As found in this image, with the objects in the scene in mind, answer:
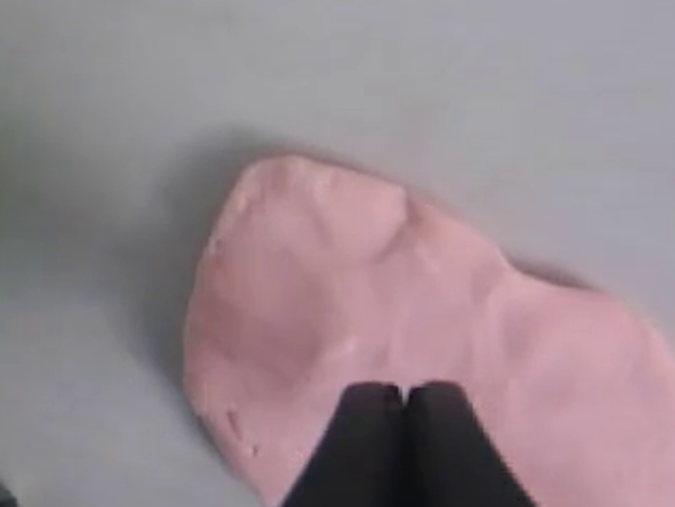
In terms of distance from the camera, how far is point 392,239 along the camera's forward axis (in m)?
0.149

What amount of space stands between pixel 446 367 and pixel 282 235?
3.0 cm

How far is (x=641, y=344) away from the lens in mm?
146

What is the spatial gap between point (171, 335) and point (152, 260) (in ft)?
0.039

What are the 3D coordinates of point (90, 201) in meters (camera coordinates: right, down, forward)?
(-0.037, -0.008, 0.162)

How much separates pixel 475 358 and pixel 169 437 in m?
0.051

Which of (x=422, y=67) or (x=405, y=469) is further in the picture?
(x=422, y=67)

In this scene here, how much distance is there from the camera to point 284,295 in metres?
0.153

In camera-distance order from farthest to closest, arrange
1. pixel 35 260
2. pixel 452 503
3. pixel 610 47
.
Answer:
pixel 35 260 → pixel 610 47 → pixel 452 503

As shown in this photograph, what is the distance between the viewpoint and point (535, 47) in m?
0.147

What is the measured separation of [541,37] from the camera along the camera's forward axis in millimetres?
146

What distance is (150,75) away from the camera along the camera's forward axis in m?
0.157

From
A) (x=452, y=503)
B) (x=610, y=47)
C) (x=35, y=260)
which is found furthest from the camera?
(x=35, y=260)

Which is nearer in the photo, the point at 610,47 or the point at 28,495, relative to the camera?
the point at 610,47

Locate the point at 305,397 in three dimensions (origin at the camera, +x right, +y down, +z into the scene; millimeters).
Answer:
(-5, 21, 154)

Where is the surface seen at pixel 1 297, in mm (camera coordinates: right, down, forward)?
(-52, 6, 167)

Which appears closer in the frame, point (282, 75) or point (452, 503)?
point (452, 503)

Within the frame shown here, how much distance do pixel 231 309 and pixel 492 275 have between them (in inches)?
1.53

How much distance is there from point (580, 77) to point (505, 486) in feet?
0.239

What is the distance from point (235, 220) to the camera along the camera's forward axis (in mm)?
156

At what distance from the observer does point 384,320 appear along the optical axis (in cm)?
14.9

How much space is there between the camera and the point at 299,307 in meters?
0.152

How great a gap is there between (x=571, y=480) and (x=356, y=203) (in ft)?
0.162
